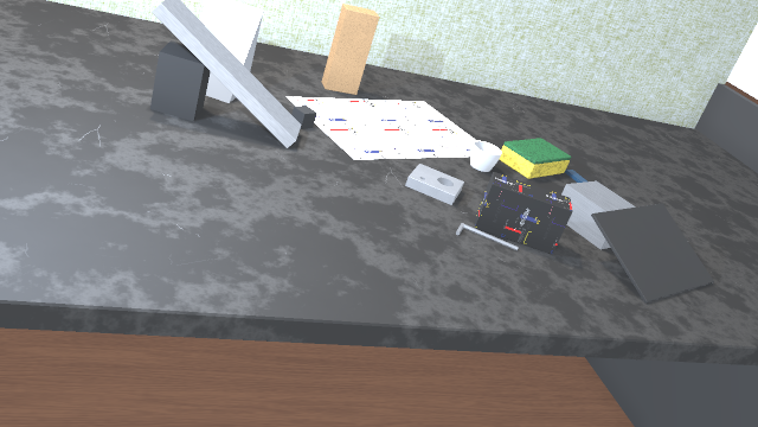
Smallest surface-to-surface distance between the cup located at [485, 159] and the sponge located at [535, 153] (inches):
1.5
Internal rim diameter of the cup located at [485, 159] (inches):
1.7
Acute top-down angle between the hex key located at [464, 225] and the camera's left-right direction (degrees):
19
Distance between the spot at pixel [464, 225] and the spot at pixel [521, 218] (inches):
2.9
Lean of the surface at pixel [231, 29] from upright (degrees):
32
